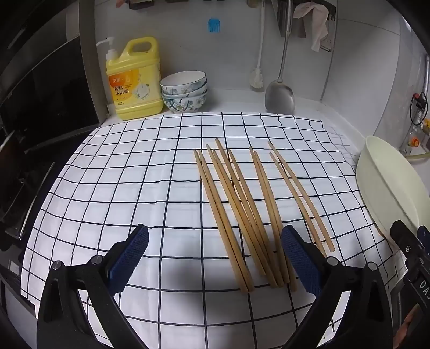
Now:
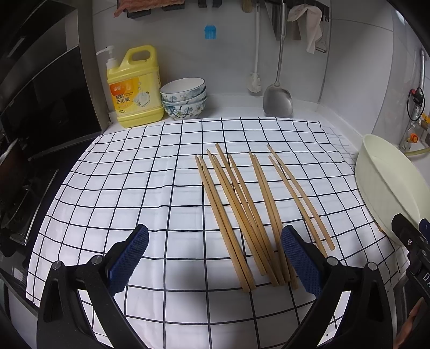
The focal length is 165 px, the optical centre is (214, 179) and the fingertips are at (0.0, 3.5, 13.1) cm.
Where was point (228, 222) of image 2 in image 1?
[226, 220]
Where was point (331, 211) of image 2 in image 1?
[331, 211]
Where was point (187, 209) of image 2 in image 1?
[184, 205]
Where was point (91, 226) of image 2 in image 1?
[85, 221]
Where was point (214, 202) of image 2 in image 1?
[212, 199]
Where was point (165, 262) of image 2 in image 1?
[160, 261]
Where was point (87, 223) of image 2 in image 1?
[81, 218]
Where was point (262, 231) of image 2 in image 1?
[261, 230]
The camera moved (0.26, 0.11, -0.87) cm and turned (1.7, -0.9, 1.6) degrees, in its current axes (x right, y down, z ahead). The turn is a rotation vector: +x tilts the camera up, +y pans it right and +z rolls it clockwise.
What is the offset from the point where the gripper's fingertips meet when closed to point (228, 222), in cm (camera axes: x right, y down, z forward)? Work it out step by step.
Same point in image 1: (226, 220)
Lens distortion: small
Corrected for the turn = (226, 220) rotated by (-1.7, 0.9, -1.6) degrees = (230, 225)
Parallax in y = 225 − 222 = 3 px, too small to triangulate
Depth ≈ 21.1 cm
Right of the camera = (x − centre x) × depth / focal length = (228 − 214) × 21.1 / 165 = 1.8 cm
Down from the camera = (y − centre y) × depth / focal length = (222 − 179) × 21.1 / 165 = 5.5 cm
Offset = (right, down, depth) − fingertips = (1.8, 5.5, 21.1) − (0.0, 3.5, 13.1) = (1.8, 2.0, 8.0) cm
Between the fingers? no
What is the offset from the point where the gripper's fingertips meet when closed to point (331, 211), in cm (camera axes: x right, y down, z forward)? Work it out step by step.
Same point in image 1: (331, 211)
Lens distortion: too large to triangulate
Depth ≈ 21.6 cm
Right of the camera ≈ 18.9 cm
Down from the camera ≈ 5.2 cm
Offset = (right, down, depth) − fingertips = (18.9, 5.2, 21.6) − (0.0, 3.5, 13.1) = (18.9, 1.7, 8.5) cm
Between the fingers? no
